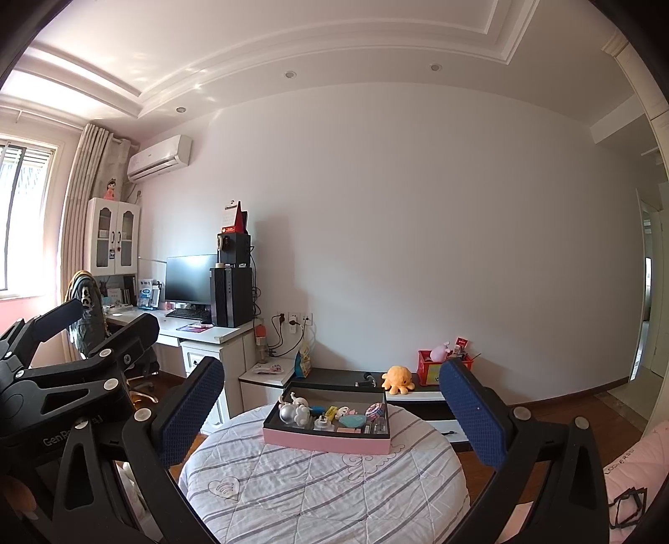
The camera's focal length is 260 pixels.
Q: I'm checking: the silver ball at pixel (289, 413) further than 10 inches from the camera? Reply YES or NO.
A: YES
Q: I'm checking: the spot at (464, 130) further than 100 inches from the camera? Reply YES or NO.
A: NO
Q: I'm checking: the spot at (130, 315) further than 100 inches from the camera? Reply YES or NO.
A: NO
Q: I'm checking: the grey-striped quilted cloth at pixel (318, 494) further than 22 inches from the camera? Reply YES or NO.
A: NO
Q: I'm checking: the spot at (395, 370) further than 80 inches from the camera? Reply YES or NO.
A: NO
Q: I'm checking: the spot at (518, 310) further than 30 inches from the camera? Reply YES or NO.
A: YES
